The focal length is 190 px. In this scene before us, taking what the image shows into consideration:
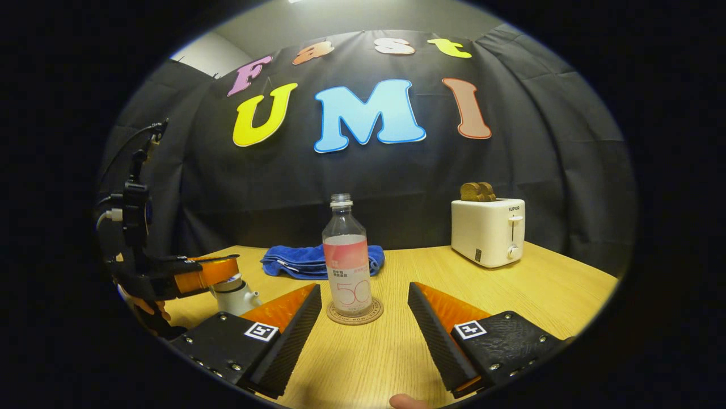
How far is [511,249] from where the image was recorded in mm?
283

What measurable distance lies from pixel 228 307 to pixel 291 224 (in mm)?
458

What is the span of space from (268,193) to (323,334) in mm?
580

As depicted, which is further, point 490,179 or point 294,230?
point 294,230

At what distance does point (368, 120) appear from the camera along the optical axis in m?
0.54

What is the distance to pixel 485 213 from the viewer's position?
0.32 metres

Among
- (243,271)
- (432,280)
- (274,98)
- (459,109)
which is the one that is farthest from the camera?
(274,98)

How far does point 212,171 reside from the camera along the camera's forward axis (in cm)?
61.1

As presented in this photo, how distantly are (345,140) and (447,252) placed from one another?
501mm

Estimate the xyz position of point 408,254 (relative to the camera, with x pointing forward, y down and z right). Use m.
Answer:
(0.503, 0.148, 0.130)

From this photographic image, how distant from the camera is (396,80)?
51.7cm

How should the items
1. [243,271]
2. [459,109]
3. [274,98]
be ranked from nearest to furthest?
[243,271] < [459,109] < [274,98]

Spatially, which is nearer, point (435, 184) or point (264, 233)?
point (435, 184)

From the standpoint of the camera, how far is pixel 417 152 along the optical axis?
0.52m

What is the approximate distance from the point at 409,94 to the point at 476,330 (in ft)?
2.34

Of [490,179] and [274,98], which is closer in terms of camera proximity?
[490,179]

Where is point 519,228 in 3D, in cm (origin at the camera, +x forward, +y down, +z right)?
(28.0, 4.4, 33.2)

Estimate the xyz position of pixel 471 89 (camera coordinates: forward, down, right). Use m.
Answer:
(0.473, -0.545, 0.434)

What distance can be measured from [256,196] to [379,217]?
0.47m

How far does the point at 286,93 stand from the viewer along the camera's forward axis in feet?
1.88

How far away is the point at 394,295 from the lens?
0.29 m

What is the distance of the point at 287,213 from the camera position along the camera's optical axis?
0.61m

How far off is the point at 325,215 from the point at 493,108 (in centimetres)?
79.4
